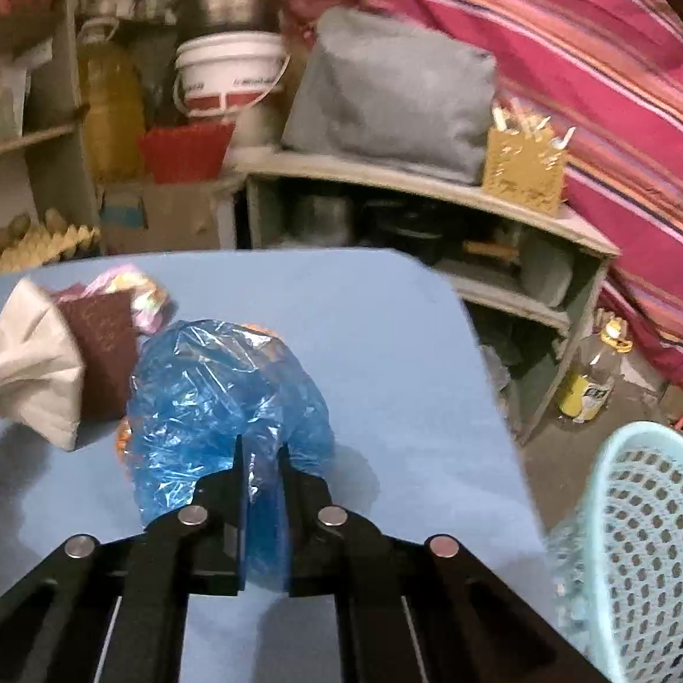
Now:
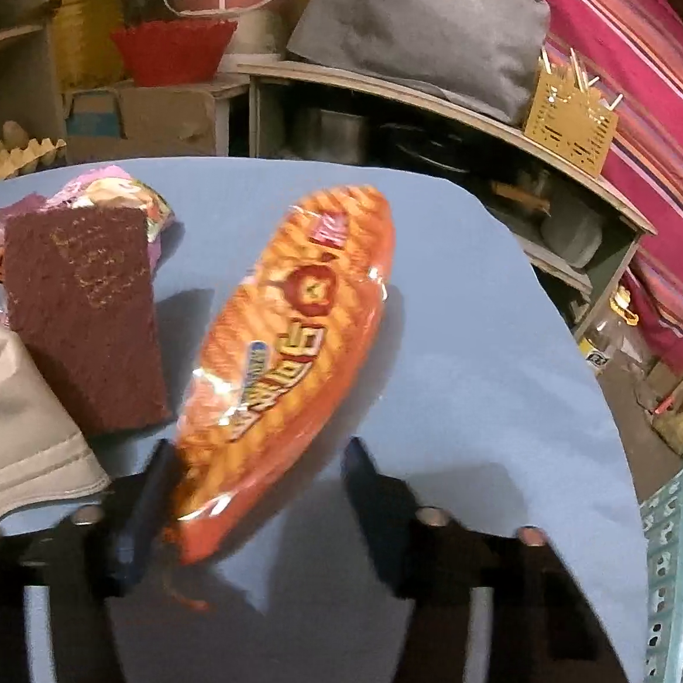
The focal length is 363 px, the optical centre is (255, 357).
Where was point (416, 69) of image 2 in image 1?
[386, 149]
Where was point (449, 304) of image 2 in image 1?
[348, 342]
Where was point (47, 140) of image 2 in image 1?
[83, 228]
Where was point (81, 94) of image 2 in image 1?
[110, 190]
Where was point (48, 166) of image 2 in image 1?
[85, 252]
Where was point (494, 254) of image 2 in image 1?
[408, 304]
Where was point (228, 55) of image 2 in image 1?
[231, 151]
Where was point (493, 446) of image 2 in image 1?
[355, 426]
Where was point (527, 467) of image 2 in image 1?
[384, 440]
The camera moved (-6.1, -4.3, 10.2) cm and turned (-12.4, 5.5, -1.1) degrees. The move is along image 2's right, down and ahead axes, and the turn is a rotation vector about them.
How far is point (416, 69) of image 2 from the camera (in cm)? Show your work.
In image 1: (386, 149)
Lens distortion: too large to triangulate
Depth by eye ~ 44.0 cm
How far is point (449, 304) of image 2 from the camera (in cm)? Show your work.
In image 1: (348, 342)
Lens distortion: too large to triangulate
Depth by eye ~ 18.3 cm
